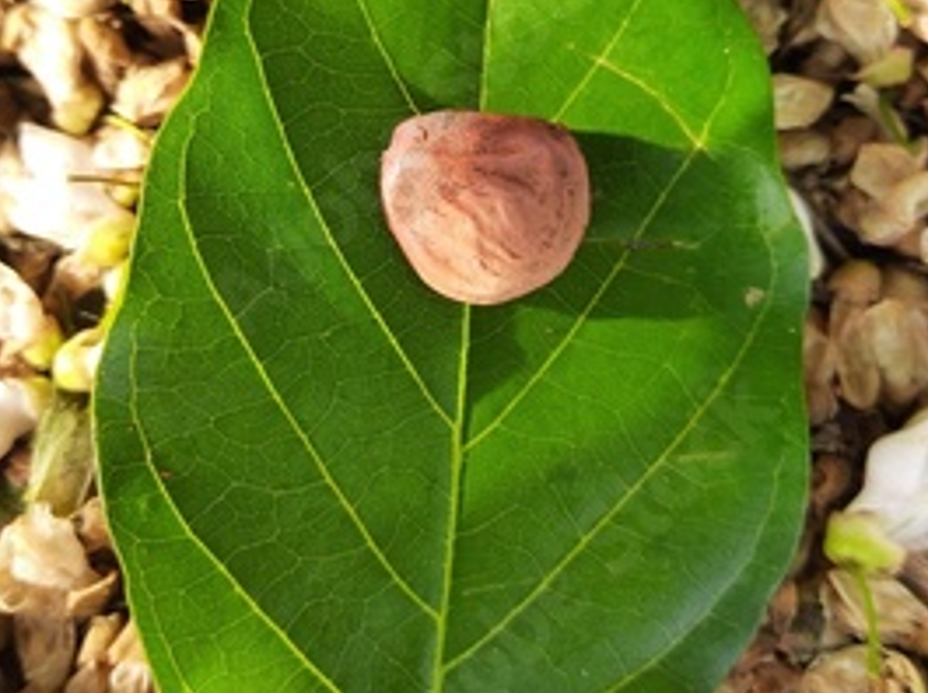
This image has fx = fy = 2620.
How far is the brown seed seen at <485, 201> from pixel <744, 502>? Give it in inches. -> 1.4
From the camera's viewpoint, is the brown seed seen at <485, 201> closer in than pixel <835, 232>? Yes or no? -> yes
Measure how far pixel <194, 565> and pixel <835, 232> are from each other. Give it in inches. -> 2.7
